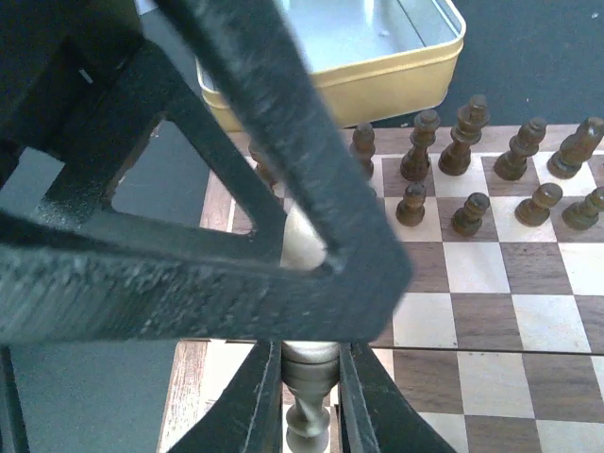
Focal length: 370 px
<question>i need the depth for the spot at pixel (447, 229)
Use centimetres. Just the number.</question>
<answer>21.0</answer>
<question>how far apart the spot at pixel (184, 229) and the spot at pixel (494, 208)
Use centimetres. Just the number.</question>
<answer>18.0</answer>
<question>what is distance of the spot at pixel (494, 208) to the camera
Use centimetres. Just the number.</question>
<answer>21.3</answer>
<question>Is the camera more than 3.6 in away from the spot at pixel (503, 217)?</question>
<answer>yes</answer>
